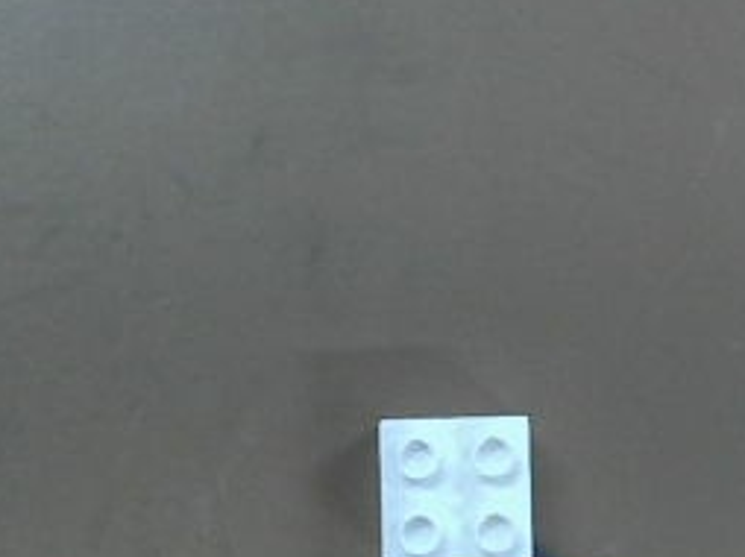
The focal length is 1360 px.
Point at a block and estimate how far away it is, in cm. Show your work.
Location: (453, 473)
Endpoints: (383, 495), (530, 491)
Apparent size = √((530 - 383)² + (495 - 491)²) = 147 px
Physical size ≈ 3.1 cm
Distance from the camera = focal length · physical size / apparent size = 1360 · 3.1 / 147 = 28.7 cm
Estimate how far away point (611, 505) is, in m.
0.303
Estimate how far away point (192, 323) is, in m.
0.303
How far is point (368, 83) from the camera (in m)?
0.304
